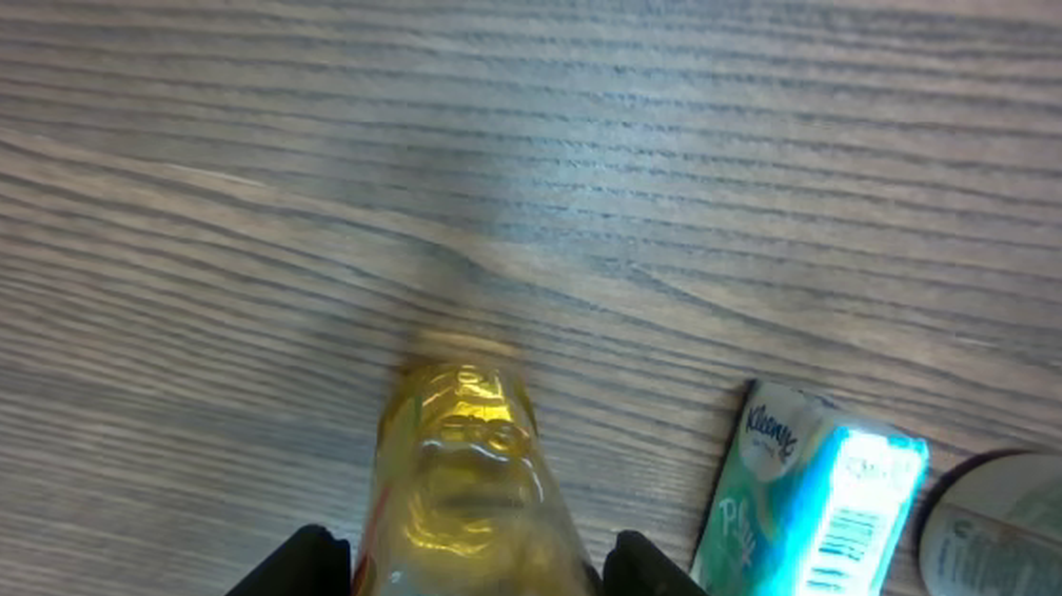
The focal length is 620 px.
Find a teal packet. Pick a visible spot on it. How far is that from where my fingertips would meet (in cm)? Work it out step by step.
Where the fingertips would meet: at (463, 562), depth ≈ 9.5 cm
Teal packet: at (821, 469), depth ≈ 15.3 cm
Ahead = object depth - fingertip depth = 15.3 - 9.5 = 5.8 cm
Right of the fingertips ≈ 8.9 cm
Down from the fingertips ≈ -0.2 cm
Total distance = √(ahead² + right² + down²) = √(5.8² + 8.9² + (-0.2)²) = 10.6 cm
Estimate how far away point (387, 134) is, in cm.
18.7
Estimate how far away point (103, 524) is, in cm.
20.6
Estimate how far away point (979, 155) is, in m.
0.190
